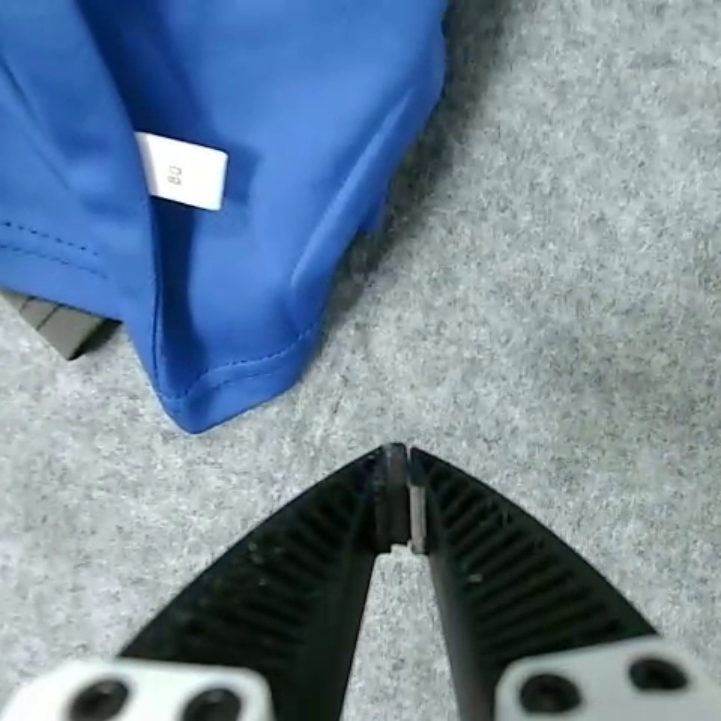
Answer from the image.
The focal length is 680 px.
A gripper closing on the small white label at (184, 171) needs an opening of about 1.8 centimeters.
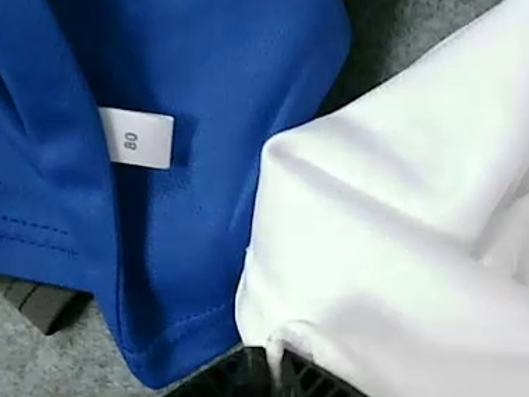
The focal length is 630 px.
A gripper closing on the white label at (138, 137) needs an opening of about 1.6 centimeters.
